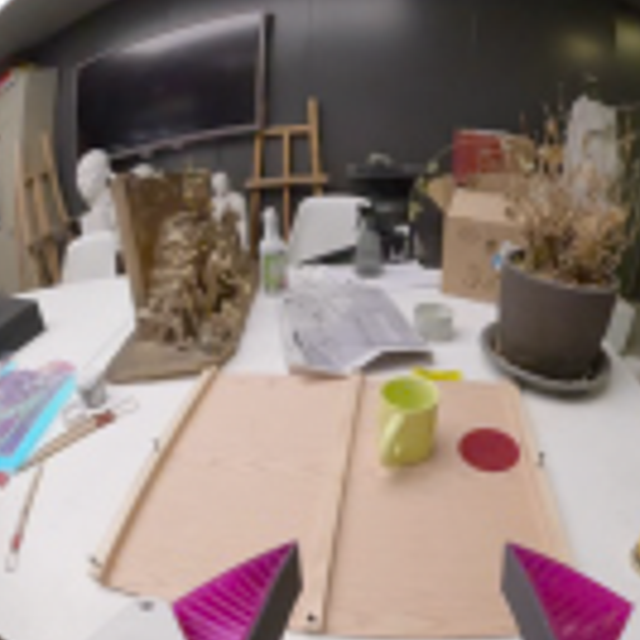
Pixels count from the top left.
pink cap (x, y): not visible
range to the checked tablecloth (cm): no checked tablecloth in this image
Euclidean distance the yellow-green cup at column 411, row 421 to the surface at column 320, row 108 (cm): 242.4
